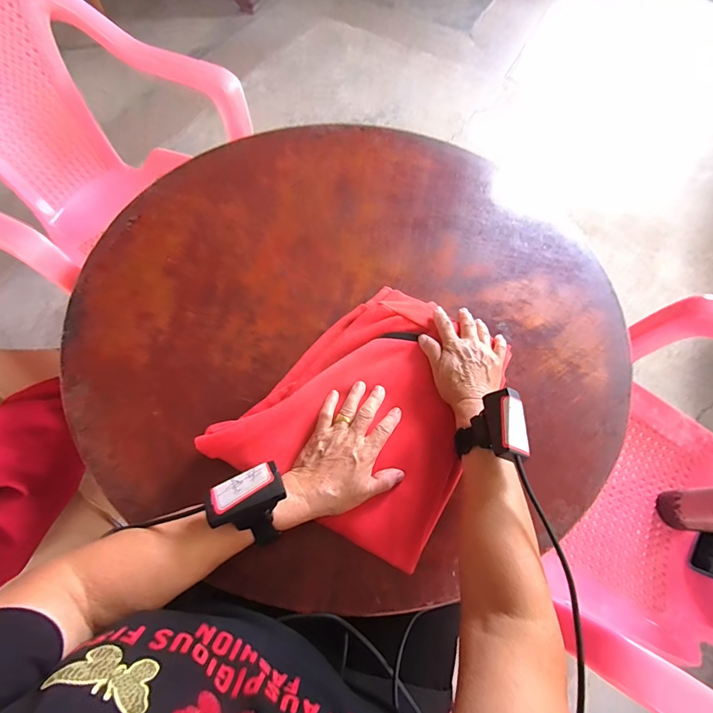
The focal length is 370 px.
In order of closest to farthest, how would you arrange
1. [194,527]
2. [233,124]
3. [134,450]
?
[194,527] < [134,450] < [233,124]

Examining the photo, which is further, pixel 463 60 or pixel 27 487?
pixel 463 60

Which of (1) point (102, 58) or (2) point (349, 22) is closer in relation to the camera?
(1) point (102, 58)

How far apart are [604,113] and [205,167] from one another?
72.26 inches

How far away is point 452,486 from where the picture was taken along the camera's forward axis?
43.0 centimetres

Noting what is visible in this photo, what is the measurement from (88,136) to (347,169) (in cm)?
59.2

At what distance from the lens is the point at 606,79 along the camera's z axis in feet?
5.737

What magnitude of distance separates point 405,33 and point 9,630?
227.0 cm

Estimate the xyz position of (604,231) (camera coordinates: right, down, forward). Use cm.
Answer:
(89.7, -45.1, 134.5)

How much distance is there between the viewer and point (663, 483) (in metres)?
0.637

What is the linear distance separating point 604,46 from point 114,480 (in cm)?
268.8

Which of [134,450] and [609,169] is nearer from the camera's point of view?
[134,450]

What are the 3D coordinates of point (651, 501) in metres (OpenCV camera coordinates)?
(0.495, 0.243, 0.625)

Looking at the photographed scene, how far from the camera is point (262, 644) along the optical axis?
0.315 meters

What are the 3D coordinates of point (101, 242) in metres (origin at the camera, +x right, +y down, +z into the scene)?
(-0.398, -0.178, 0.581)

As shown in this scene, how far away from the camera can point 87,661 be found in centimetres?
22.0

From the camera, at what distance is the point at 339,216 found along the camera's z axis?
2.074 feet

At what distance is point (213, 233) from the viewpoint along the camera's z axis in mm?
598

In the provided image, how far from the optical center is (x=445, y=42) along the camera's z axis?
1.682 m

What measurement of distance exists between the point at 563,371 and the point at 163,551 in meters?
0.521

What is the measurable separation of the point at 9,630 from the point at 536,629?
352 mm

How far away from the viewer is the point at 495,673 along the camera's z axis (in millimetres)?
251

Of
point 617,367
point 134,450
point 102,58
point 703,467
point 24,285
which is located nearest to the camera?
point 134,450
